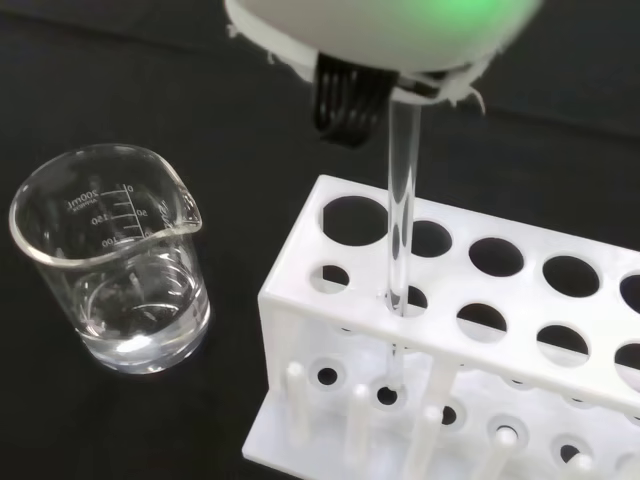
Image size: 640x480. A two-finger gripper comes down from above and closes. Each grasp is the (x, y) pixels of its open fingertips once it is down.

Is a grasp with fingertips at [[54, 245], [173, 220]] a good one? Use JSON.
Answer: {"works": false, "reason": "too_narrow"}

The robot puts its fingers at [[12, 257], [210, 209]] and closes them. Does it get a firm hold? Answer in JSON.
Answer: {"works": true}

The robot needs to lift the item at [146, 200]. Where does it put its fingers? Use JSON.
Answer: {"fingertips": [[8, 282], [211, 208]]}

